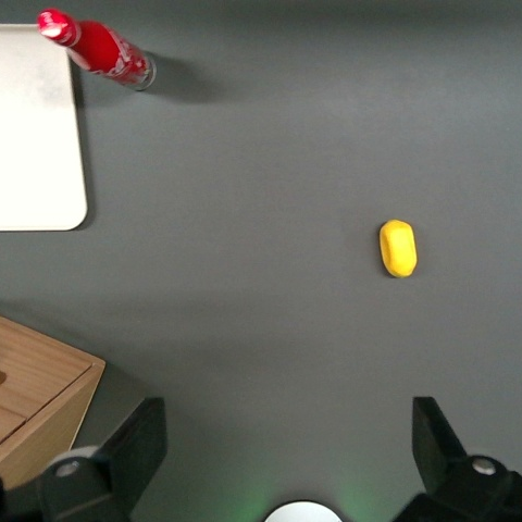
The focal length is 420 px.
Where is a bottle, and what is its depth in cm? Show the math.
Location: (96, 48)
Edge pixels: (85, 69), (106, 27)
Apparent size = √((106 - 85)² + (69 - 27)²) = 47 px
Actual size ≈ 5.0 cm
Depth = focal length × actual size / apparent size = 420 × 5.0 / 47 = 44.7 cm
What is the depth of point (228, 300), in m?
0.626
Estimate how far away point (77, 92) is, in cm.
56.1
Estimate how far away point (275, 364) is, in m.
0.650
